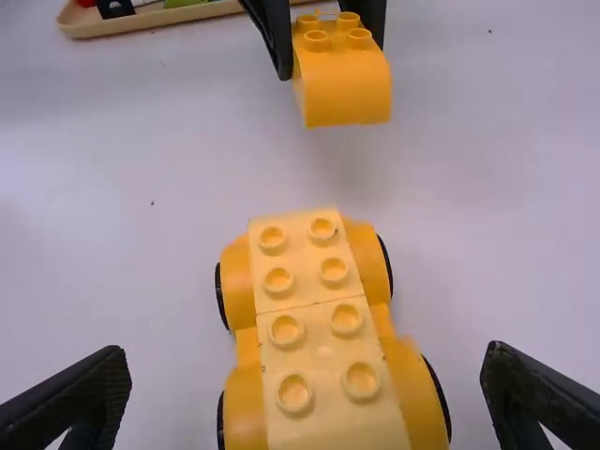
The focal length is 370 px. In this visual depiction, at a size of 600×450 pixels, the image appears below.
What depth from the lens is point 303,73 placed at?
12.9 cm

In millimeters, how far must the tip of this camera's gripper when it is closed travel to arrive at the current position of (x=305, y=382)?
6

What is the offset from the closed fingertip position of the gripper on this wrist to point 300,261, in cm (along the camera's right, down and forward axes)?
(-0.1, -2.5, 1.9)

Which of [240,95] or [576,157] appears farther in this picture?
[240,95]

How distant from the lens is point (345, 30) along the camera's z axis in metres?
0.15

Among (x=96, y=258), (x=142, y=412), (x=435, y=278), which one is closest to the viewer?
(x=142, y=412)

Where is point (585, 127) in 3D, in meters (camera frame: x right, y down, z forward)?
(0.160, -0.057, 0.205)

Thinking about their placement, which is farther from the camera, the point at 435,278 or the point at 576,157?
the point at 576,157

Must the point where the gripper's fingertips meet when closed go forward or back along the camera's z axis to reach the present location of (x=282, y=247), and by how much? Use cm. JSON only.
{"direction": "forward", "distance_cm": 2.1}

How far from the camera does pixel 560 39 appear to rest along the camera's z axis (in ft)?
0.90

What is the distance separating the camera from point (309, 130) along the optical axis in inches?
8.85

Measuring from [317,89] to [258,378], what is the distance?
9.5 centimetres

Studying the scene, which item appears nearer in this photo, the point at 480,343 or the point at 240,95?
the point at 480,343

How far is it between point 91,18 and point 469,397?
48.0 cm

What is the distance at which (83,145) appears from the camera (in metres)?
0.24

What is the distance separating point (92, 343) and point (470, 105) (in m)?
0.24

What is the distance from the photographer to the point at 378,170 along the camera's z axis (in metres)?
0.20

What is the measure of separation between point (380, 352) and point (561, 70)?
10.21 inches

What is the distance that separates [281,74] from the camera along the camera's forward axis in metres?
0.15

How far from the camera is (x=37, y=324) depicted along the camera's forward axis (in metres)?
0.15

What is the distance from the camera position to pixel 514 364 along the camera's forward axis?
80 millimetres

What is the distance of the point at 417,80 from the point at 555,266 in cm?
16.0

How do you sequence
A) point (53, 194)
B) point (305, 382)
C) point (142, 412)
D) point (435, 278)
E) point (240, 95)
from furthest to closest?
point (240, 95), point (53, 194), point (435, 278), point (142, 412), point (305, 382)

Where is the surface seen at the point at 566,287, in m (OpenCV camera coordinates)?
(0.104, 0.023, 0.143)

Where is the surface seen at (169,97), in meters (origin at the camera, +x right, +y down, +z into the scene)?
(-0.096, -0.096, 0.266)

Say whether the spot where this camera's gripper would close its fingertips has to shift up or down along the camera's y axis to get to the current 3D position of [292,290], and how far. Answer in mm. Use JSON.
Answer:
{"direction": "up", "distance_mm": 17}

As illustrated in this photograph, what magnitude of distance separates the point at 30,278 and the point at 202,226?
0.08 metres
